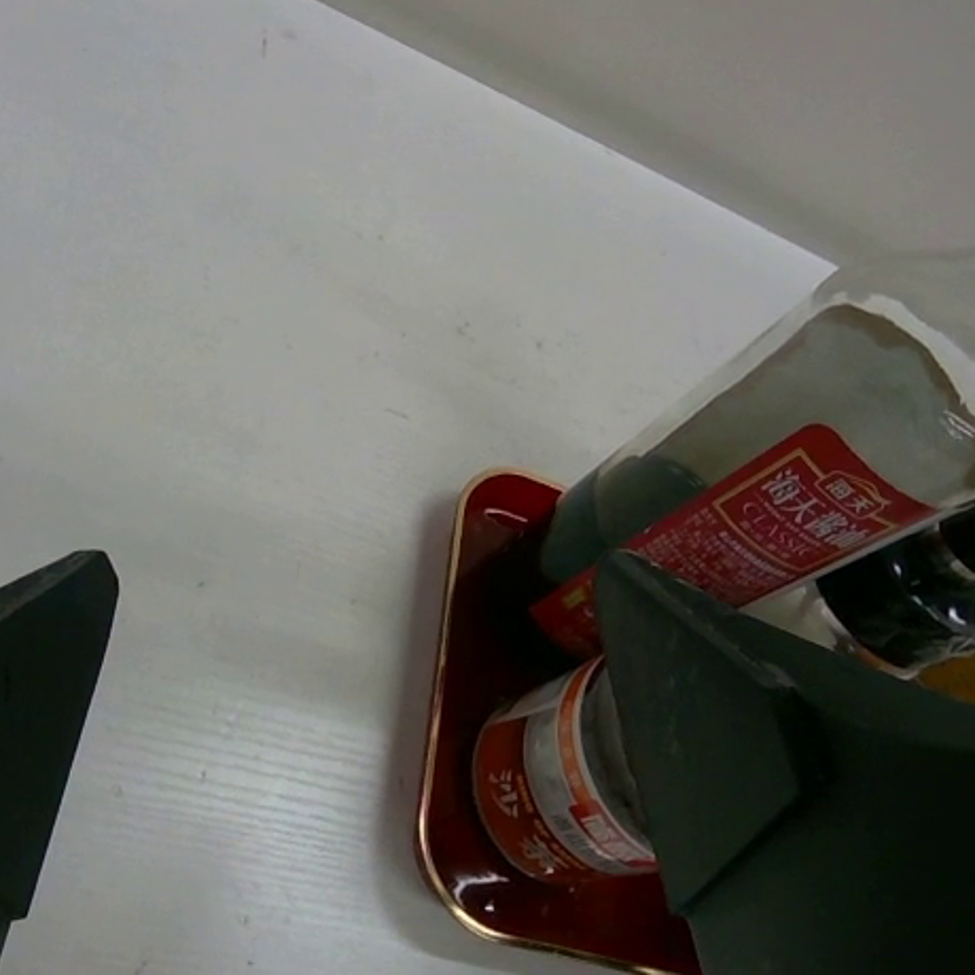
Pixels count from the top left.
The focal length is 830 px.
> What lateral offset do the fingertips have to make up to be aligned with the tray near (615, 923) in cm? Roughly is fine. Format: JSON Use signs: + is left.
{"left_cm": -8}
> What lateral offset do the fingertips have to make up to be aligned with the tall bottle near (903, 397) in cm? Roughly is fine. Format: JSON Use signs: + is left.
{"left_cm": -12}
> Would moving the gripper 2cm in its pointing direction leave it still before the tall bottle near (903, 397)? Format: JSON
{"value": true}
